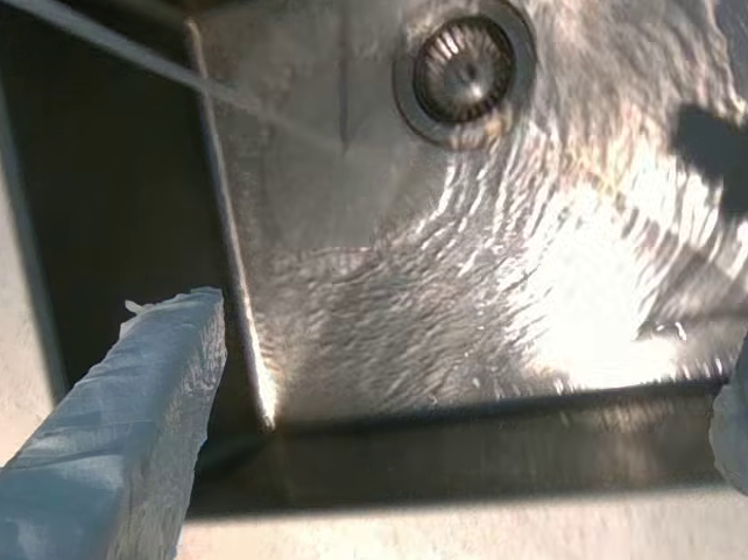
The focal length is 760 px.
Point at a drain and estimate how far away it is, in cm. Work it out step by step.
Pixel: (466, 61)
Edge pixels: (394, 71), (534, 71)
Span in pixels = 534 - 394 = 140 px
Physical span ≈ 11.5 cm
Depth = focal length × physical span / span in pixels = 760 × 11.5 / 140 = 62.4 cm
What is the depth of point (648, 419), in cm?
51.8
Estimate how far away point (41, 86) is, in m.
0.53
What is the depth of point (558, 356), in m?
0.60
